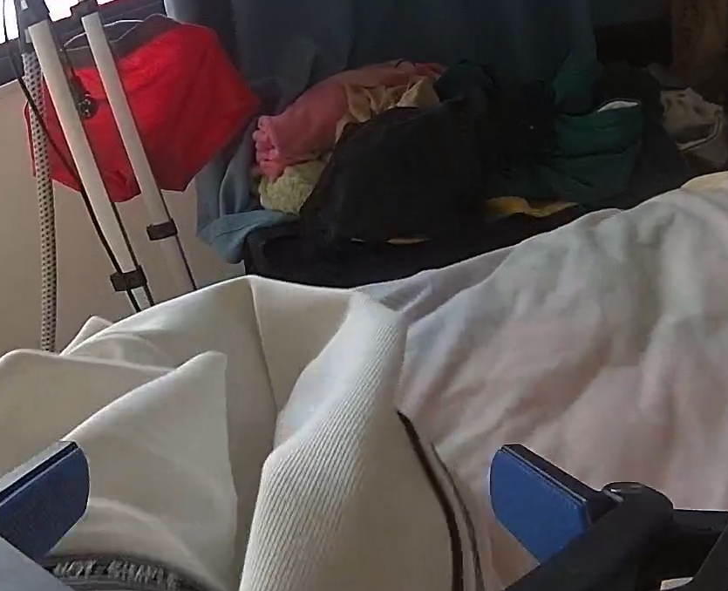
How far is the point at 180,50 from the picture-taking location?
3.246 ft

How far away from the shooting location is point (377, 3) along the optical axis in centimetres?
130.3

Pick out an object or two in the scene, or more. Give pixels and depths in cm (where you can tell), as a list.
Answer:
- garment steamer stand (70, 121): 79.7 cm
- bed (678, 314): 36.6 cm
- red bag (165, 105): 101.6 cm
- cream garment (198, 427)

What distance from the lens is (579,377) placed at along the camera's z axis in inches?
13.29

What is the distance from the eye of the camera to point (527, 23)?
138.1cm

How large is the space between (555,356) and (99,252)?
126.2 cm

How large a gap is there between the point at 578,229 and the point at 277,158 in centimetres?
77.1

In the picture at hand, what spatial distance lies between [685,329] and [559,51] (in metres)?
1.255

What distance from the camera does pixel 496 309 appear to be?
403mm

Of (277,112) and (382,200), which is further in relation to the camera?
(277,112)

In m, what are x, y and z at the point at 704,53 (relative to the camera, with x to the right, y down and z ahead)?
(0.822, -0.564, 1.320)

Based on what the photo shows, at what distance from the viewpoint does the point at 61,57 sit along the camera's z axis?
0.777 metres

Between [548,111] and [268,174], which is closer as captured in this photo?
[548,111]

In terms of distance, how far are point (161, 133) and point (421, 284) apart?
2.458 ft

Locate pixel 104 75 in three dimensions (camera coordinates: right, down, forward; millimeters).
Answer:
(-412, -357, 947)

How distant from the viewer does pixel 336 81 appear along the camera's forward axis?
1.221 metres

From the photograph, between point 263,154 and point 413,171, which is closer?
point 413,171

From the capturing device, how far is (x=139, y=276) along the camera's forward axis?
3.000ft
